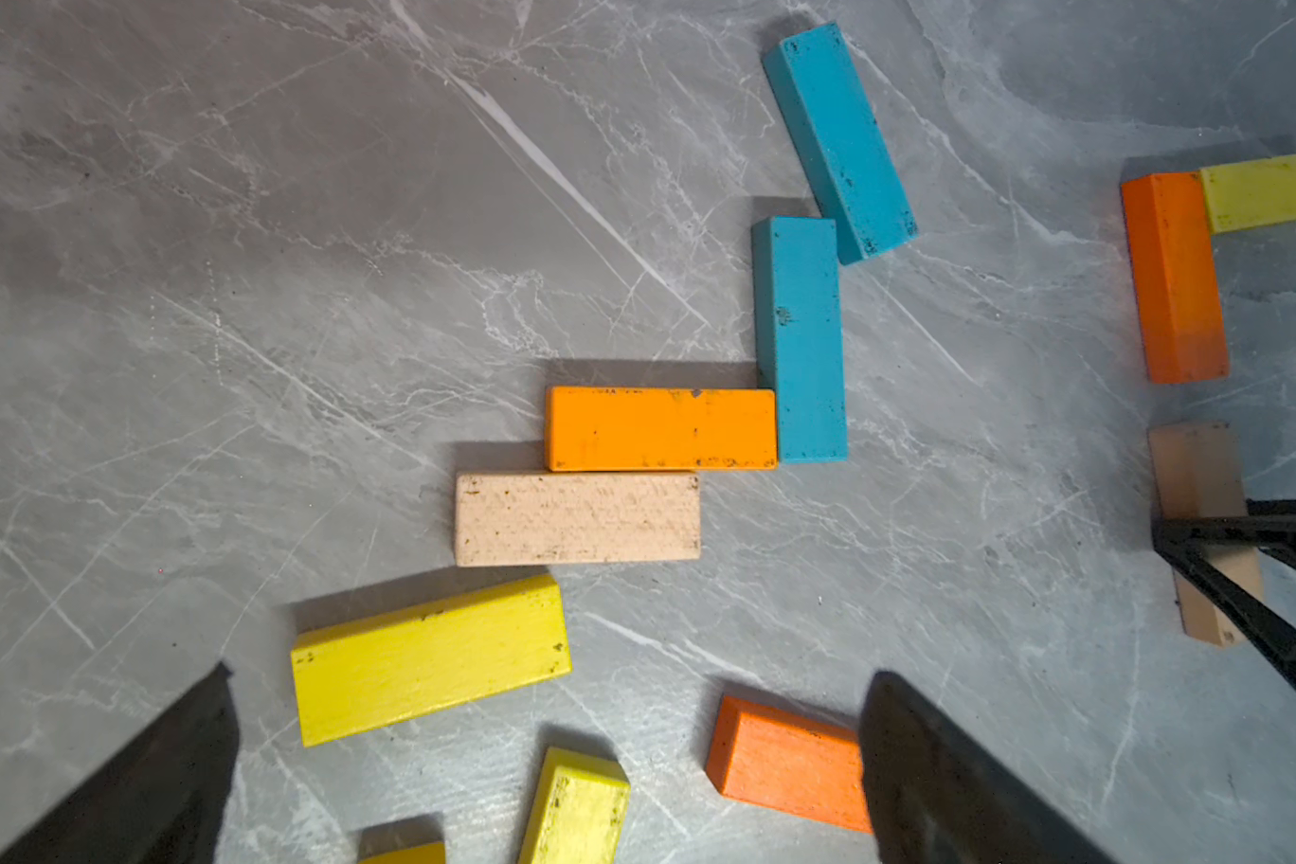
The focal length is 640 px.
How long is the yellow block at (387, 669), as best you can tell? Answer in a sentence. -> Based on the photo, the length of the yellow block at (387, 669) is estimated at 8.7 cm.
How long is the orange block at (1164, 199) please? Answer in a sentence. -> Along its longest axis, the orange block at (1164, 199) measures 8.9 cm.
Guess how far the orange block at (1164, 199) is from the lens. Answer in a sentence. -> From where the picture was taken, the orange block at (1164, 199) is about 28.8 cm away.
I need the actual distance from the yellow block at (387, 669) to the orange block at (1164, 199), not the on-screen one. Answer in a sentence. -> Between the yellow block at (387, 669) and the orange block at (1164, 199), the distance is 37.5 cm.
